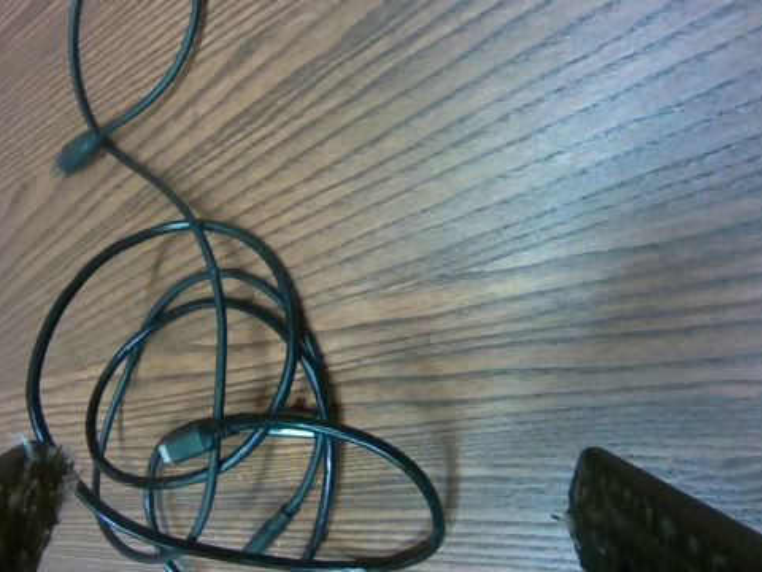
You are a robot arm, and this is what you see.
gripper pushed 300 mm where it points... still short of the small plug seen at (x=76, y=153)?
no

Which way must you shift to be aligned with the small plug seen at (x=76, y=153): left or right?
left

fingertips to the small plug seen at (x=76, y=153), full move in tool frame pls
left by 132 mm, up by 21 mm, forward by 203 mm

